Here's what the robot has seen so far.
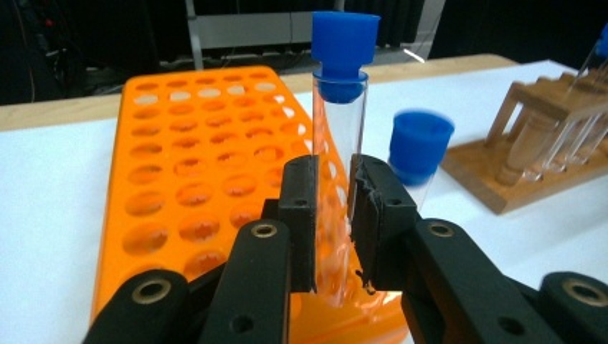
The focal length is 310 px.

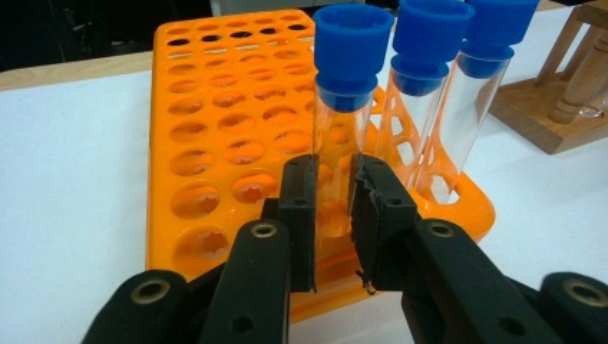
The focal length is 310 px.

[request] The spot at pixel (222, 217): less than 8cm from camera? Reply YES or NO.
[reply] NO
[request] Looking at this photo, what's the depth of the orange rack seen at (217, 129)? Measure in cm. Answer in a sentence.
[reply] I'd say 14.9cm.
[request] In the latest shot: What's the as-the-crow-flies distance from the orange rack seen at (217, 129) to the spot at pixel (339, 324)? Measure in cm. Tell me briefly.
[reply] Roughly 10.3cm.
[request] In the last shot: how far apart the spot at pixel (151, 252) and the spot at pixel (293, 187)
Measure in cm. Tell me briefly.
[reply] approx 5.5cm
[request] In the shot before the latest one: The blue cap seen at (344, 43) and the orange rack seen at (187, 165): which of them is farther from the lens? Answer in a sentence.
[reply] The farther one is the orange rack.
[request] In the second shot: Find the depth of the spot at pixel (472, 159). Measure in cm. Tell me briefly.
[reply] Somewhere near 20.6cm.
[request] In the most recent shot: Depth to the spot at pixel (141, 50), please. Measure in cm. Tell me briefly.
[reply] Somewhere near 171.4cm.
